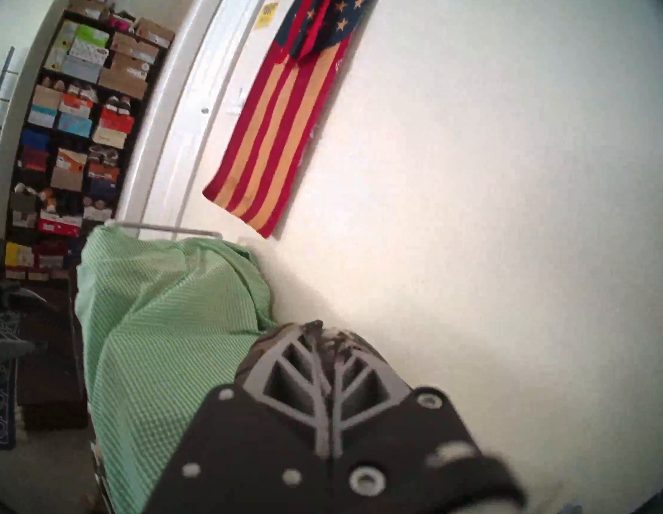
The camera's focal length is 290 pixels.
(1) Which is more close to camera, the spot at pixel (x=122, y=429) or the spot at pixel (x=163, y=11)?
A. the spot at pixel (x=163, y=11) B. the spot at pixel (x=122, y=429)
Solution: B. the spot at pixel (x=122, y=429)
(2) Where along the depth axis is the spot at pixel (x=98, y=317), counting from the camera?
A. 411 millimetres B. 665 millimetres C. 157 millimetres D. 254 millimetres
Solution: A. 411 millimetres
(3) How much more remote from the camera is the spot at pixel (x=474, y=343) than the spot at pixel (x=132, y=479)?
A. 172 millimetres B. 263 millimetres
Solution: A. 172 millimetres
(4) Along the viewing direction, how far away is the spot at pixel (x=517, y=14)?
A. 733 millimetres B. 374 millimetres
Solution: B. 374 millimetres
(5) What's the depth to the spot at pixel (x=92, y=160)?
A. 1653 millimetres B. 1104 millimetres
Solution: A. 1653 millimetres
